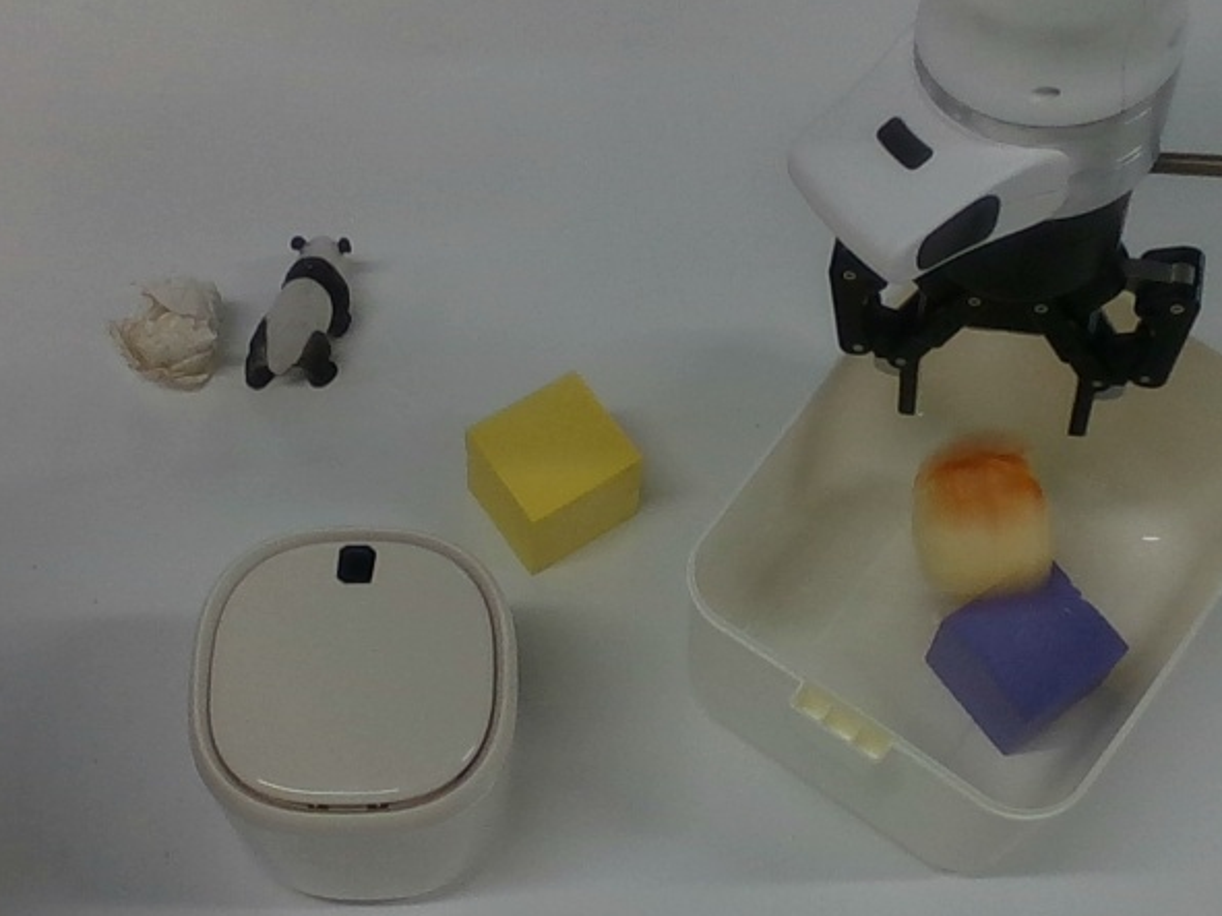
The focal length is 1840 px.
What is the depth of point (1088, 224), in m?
0.65
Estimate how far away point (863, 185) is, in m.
0.62
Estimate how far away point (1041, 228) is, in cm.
64.6
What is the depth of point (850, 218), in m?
0.62
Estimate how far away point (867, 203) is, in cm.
61.4
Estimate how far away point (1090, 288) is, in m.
0.71
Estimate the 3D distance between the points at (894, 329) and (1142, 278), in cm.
10.7
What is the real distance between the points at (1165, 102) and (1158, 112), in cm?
0.4
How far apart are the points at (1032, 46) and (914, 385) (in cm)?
23.6
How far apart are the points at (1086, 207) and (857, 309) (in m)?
0.12
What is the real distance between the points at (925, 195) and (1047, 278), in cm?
8.6
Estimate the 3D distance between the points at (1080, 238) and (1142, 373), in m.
0.11
